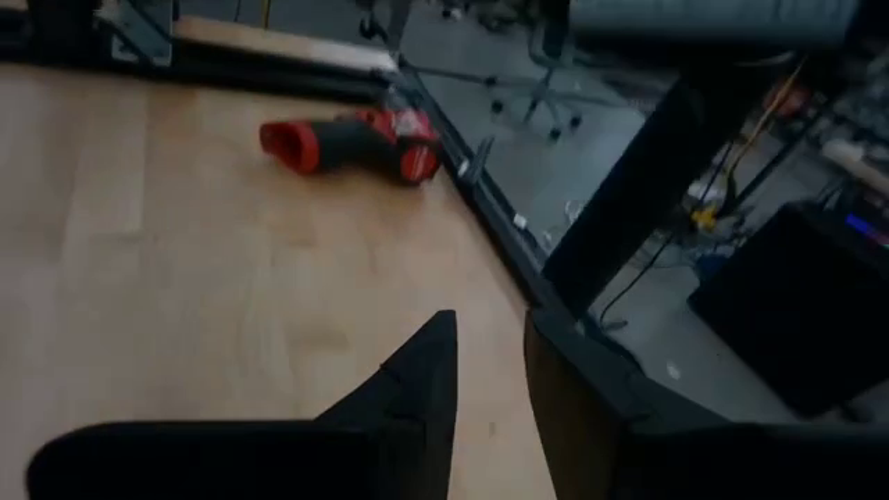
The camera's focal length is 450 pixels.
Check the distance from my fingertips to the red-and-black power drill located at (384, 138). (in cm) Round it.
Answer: Measured at the fingertips, my distance to the red-and-black power drill located at (384, 138) is 37 centimetres.
